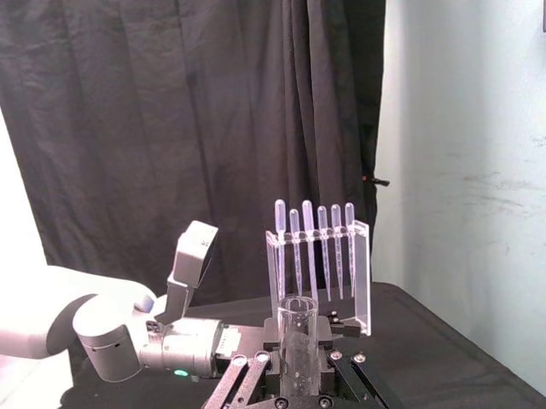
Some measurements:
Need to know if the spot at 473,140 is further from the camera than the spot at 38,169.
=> no
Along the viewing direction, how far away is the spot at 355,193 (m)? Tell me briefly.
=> It's 0.880 meters away.
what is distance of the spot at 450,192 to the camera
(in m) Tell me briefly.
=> Close to 0.931 meters.
